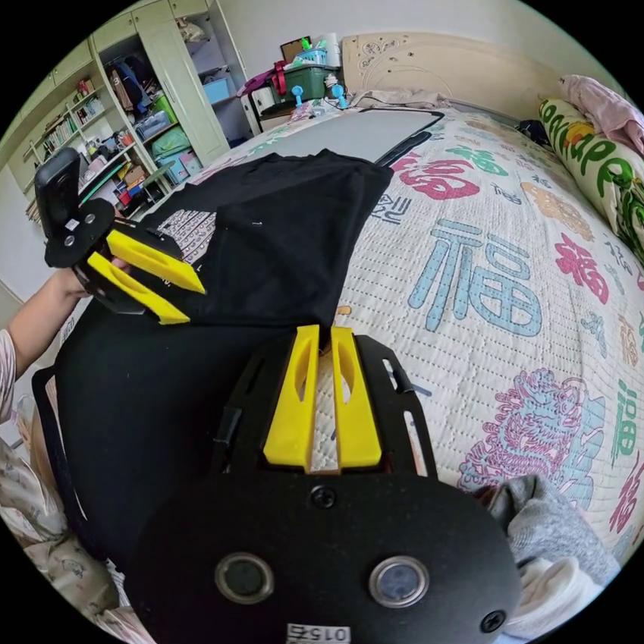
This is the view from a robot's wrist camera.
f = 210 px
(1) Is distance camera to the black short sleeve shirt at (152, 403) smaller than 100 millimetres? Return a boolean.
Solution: false
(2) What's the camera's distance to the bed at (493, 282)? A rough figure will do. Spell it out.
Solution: three hundred forty-six millimetres
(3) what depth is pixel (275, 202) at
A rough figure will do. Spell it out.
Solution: five hundred fifty-three millimetres
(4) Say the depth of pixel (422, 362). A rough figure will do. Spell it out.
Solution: three hundred two millimetres
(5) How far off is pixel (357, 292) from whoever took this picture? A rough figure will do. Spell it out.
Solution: three hundred eighty-eight millimetres
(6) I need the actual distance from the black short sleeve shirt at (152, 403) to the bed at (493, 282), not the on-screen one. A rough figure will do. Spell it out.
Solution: seven hundred thirty-four millimetres
